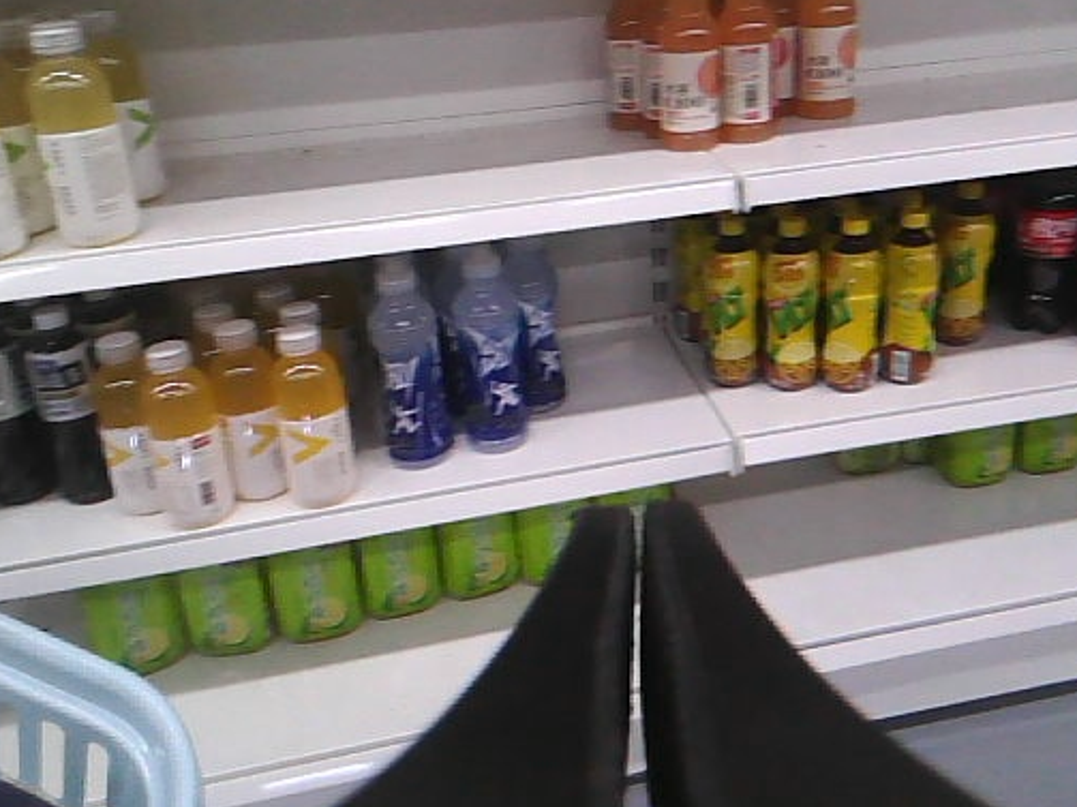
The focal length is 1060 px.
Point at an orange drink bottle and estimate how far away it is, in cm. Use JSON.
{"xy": [827, 13], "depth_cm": 118.2}
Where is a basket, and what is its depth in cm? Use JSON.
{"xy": [46, 716], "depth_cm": 34.0}
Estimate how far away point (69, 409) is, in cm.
107.6
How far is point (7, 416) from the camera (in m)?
1.086
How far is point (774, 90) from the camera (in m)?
1.150
